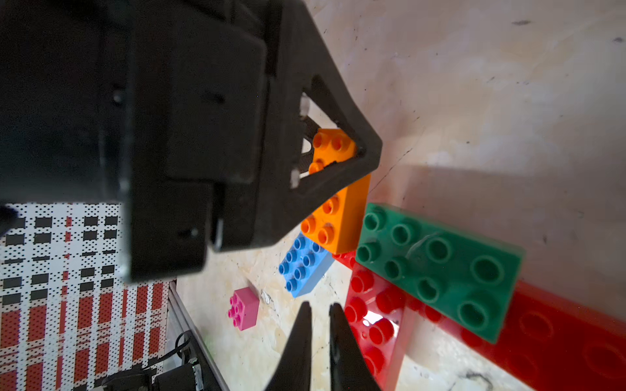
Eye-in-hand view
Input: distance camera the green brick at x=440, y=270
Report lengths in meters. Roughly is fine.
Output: 0.09
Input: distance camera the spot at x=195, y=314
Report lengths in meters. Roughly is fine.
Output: 0.44
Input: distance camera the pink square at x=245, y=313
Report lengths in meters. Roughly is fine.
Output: 0.25
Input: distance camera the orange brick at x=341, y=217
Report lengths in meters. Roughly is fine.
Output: 0.12
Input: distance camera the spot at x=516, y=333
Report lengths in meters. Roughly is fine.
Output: 0.08
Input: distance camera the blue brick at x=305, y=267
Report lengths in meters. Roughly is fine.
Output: 0.18
